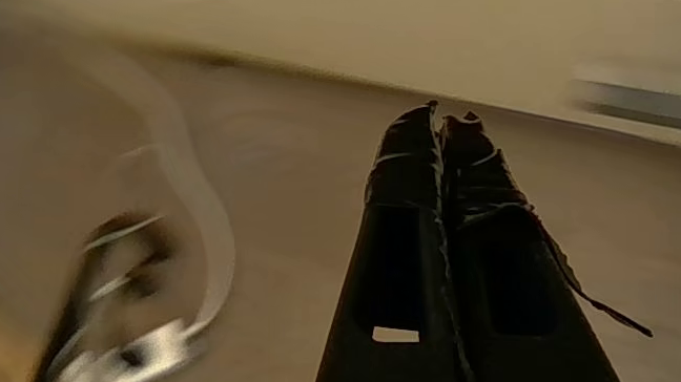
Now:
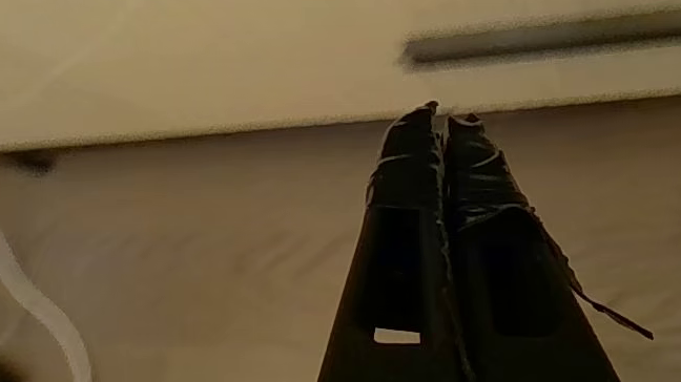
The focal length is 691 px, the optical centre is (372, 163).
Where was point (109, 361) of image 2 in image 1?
[250, 259]
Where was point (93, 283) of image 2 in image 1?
[247, 184]
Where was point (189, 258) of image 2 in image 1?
[337, 187]
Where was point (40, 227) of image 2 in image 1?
[210, 118]
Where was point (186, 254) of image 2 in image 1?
[335, 182]
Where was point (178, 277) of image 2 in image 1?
[323, 202]
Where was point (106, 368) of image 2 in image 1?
[246, 265]
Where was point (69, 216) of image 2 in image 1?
[237, 115]
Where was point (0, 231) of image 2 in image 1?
[176, 112]
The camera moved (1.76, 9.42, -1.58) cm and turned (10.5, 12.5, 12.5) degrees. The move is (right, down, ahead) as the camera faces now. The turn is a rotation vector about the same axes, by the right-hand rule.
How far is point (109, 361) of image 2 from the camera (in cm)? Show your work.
In image 1: (250, 259)
Lens distortion: small
With the camera's turn undone = (250, 259) rotated by (-10.5, -12.5, -12.5) degrees = (118, 448)
Parallax in y = 448 - 361 = 87 px
Pixels from centre = 448 - 163 = 285 px
Depth = (focal length × move down - pixels from centre × move ahead) / parallax = (691 × 9.42 - 285 × (-1.58)) / 87 = (6509.22 - (-450.3)) / 87 = 6959.52 / 87 = 80.0 cm
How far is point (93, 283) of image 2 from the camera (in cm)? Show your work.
In image 1: (247, 184)
Lens distortion: small
With the camera's turn undone = (247, 184) rotated by (-10.5, -12.5, -12.5) degrees = (100, 365)
Parallax in y = 365 - 283 = 82 px
Pixels from centre = 365 - 163 = 202 px
Depth = (focal length × move down - pixels from centre × move ahead) / parallax = (691 × 9.42 - 202 × (-1.58)) / 82 = (6509.22 - (-319.16)) / 82 = 6828.38 / 82 = 83.3 cm
